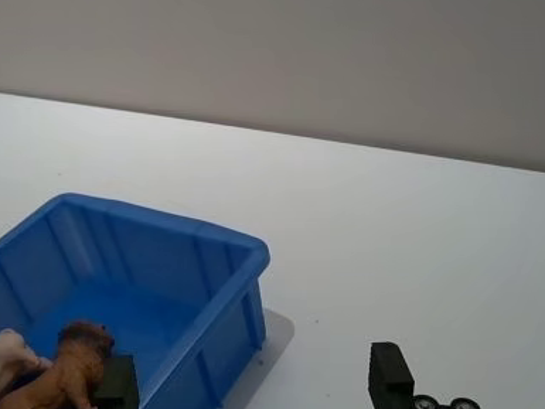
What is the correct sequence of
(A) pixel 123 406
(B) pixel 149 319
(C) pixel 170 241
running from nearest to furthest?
(A) pixel 123 406
(C) pixel 170 241
(B) pixel 149 319

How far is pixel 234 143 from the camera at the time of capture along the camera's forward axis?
570 mm

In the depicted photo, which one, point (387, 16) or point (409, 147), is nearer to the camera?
point (387, 16)

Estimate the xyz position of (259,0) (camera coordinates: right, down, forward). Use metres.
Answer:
(-0.012, -0.186, 0.514)

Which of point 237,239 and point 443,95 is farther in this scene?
point 443,95

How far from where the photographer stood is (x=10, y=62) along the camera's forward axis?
736 millimetres

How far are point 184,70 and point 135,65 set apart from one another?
0.233 feet

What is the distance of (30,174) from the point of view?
22.62 inches

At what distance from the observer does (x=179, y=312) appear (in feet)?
1.247

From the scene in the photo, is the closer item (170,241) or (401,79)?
(170,241)

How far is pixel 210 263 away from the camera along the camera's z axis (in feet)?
1.138

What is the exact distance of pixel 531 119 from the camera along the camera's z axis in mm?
453

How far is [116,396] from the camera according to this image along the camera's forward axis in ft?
0.495

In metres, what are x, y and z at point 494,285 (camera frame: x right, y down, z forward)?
(0.146, 0.053, 0.374)

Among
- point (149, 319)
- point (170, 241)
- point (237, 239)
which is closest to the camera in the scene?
point (237, 239)

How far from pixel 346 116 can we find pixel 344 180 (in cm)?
7.7

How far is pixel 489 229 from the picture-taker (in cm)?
41.7

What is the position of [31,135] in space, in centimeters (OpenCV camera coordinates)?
(-28.7, -8.3, 64.8)

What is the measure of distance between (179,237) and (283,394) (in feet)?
0.375

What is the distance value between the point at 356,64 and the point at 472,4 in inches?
4.27

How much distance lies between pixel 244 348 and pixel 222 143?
0.284 m

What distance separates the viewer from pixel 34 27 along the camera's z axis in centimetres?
67.3

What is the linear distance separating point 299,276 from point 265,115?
0.755 feet
